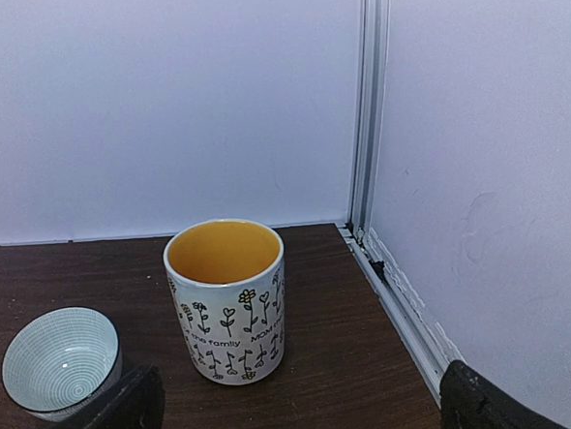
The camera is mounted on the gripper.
Q1. Checking: how far is the surface at [484, 227] from the flowered mug located at [225, 300] in centimeters?
A1. 23.4 centimetres

Q2. So how far away from us is the flowered mug located at [225, 300] in this picture in centimeters?
A2. 20.2 centimetres

Q3. depth from camera for the surface at [488, 106]
Report lengths in centimeters.
A3. 23.9 centimetres

Q4. At what distance from the camera does the pale-blue bowl located at [59, 358] appear in centimeters?
A4. 23.2 centimetres

Q5. What's the distance between the surface at [133, 8] and the pale-blue bowl located at [59, 358] in centimeters?
A5. 42.6 centimetres

Q6. Has the surface at [133, 8] got more than 70 centimetres of space between it and the camera?
A6. no

